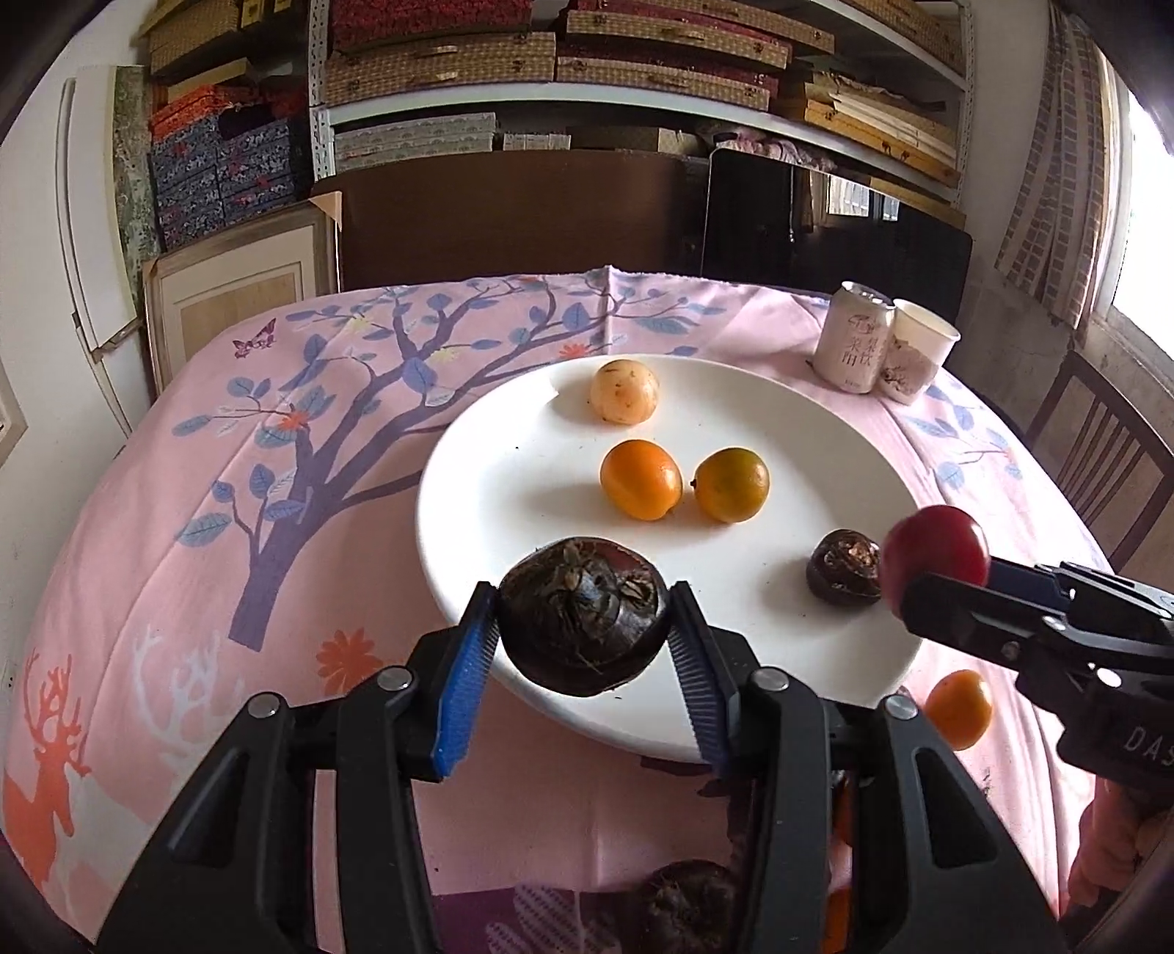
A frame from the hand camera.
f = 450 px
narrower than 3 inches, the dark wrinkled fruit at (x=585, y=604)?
yes

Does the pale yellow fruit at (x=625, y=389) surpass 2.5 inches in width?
no

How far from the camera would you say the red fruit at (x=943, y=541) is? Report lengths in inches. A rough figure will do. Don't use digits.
four inches

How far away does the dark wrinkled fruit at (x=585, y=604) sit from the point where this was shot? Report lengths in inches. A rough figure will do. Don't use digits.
four inches

